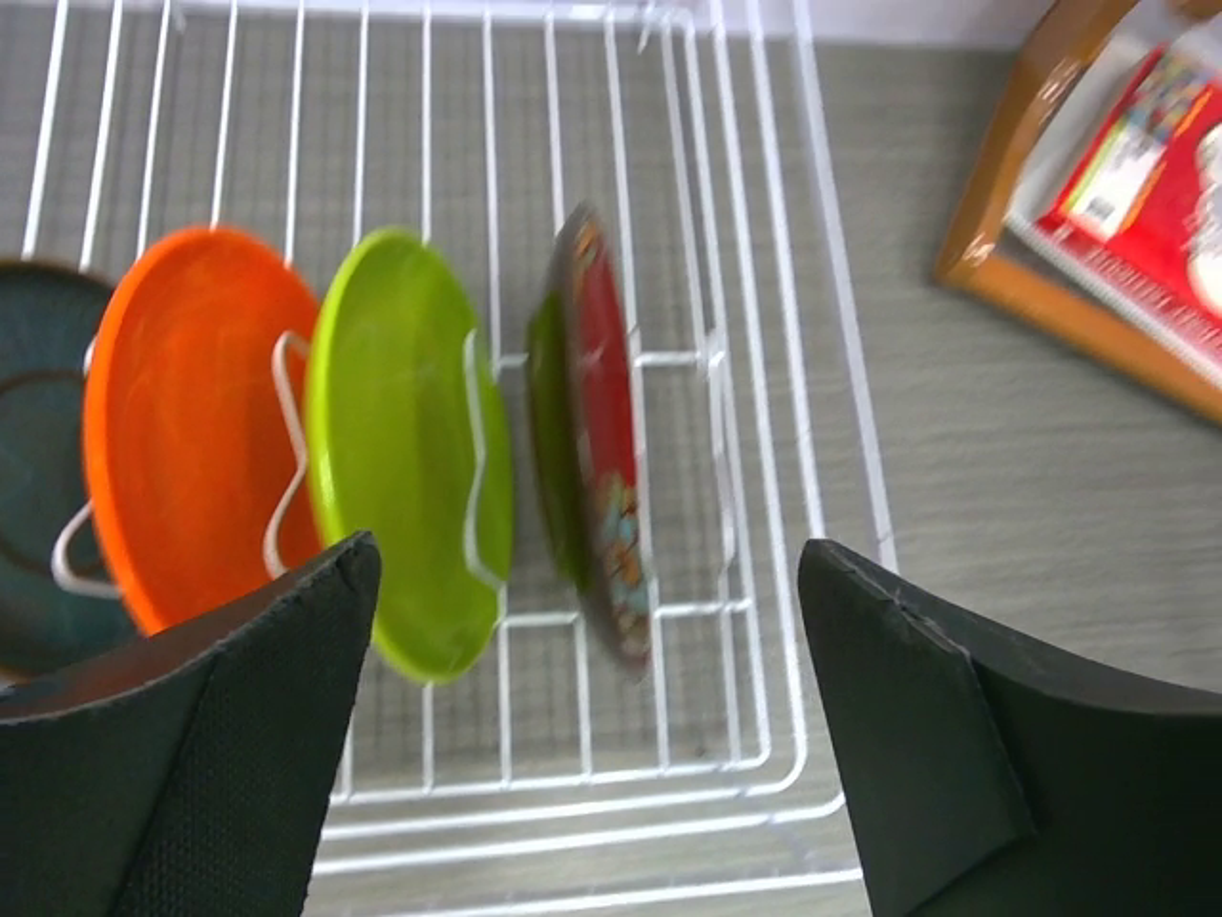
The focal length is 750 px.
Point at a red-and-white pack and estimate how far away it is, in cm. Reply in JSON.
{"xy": [1135, 214], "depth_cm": 36.6}
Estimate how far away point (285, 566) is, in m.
0.240
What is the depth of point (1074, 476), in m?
0.369
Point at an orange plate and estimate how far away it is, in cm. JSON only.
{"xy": [188, 453], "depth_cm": 21.5}
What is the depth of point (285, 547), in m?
0.242
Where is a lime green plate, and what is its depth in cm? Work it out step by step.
Location: (405, 409)
Endpoints: (394, 229), (424, 681)
Size in pixels = √((424 - 394)² + (681 - 229)²) = 453 px
True size ≈ 14.1 cm
Depth = focal length · true size / size in pixels = 750 · 14.1 / 453 = 23.3 cm
